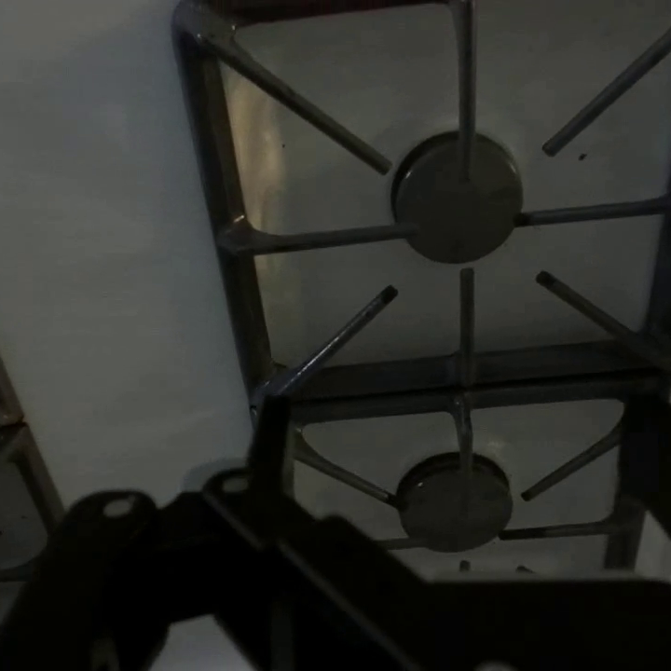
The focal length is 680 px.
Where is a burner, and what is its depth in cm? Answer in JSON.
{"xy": [453, 523], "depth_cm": 48.2}
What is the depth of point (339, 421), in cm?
44.8
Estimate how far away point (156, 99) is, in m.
0.34
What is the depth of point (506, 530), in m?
0.49
